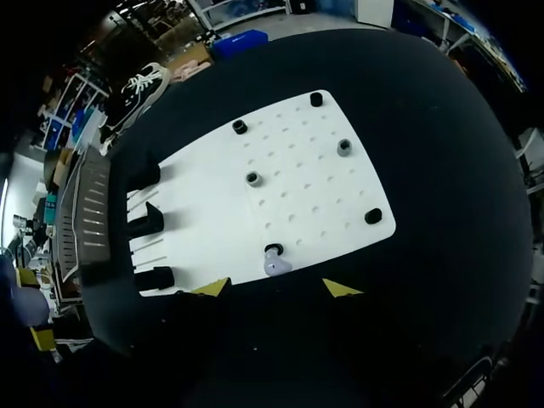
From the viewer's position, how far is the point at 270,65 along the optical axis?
0.605ft

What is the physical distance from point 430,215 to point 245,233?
0.170 metres

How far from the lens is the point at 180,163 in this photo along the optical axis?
7.07 inches

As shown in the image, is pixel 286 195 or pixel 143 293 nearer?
pixel 286 195

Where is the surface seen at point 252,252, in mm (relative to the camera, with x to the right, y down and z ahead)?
(-19, 33, 145)

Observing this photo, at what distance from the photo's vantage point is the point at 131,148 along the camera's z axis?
9.24 inches

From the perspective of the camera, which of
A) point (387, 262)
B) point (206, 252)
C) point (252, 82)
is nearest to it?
point (387, 262)

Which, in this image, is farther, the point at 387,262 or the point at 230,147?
the point at 230,147

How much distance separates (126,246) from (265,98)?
0.284 meters

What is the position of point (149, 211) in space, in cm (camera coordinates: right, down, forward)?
(-11.9, -0.2, 13.8)

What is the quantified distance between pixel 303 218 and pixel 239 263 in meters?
0.066

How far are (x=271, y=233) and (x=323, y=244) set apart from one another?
1.65 inches

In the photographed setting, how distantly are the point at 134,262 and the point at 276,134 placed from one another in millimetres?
238

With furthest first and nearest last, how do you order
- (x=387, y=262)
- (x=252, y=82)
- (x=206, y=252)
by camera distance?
(x=252, y=82) > (x=206, y=252) > (x=387, y=262)

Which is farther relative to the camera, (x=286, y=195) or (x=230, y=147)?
(x=230, y=147)

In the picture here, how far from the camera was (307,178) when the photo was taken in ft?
0.470

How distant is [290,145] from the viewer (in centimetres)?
15.1

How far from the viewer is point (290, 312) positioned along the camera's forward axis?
0.137 m

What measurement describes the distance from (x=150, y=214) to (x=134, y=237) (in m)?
0.055

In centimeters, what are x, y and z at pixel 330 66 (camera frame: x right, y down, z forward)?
(6.9, -18.7, 16.4)

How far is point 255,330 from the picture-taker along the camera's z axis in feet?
0.463

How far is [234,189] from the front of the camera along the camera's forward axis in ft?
0.516

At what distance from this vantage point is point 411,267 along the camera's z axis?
4.61 inches
